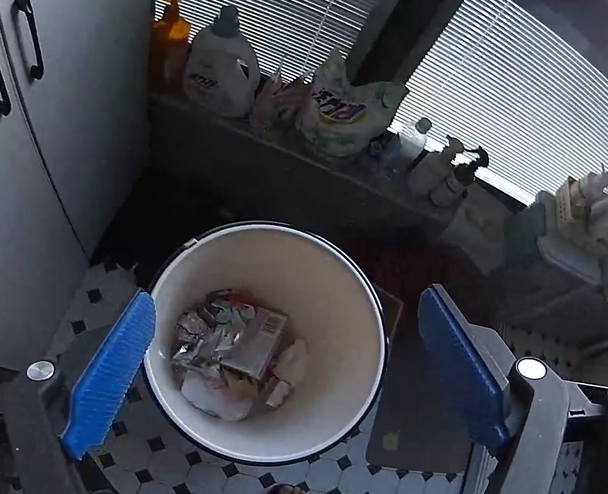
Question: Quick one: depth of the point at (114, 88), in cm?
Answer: Its depth is about 59.7 cm.

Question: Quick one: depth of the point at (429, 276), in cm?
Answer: Its depth is about 104.4 cm.

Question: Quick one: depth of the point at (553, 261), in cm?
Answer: Its depth is about 78.9 cm.

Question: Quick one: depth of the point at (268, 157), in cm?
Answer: Its depth is about 87.5 cm.

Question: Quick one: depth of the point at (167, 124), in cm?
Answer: Its depth is about 85.4 cm.

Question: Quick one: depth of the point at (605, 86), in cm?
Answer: Its depth is about 58.4 cm.

